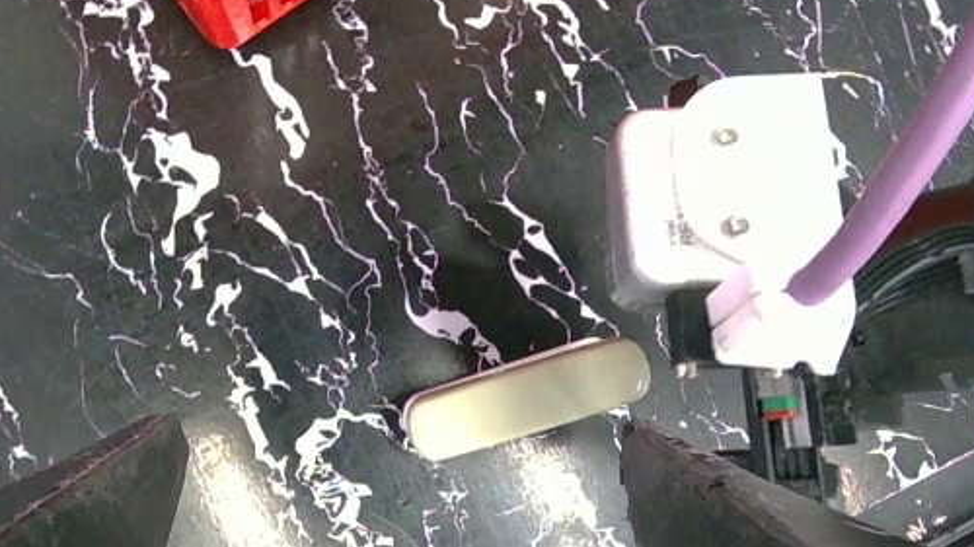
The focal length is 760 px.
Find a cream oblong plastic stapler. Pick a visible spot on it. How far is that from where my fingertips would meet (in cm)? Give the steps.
Where the fingertips would meet: at (396, 434), depth ≈ 14.9 cm
Cream oblong plastic stapler: at (573, 382), depth ≈ 32.1 cm
Forward = object depth - fingertip depth = 32.1 - 14.9 = 17.2 cm
Right of the fingertips ≈ 7.3 cm
Down from the fingertips ≈ 0.0 cm
Total distance = √(forward² + right² + down²) = √(17.2² + 7.3² + 0.0²) = 18.7 cm
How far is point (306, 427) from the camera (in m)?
0.353
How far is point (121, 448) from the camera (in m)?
0.121
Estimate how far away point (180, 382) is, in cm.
34.7
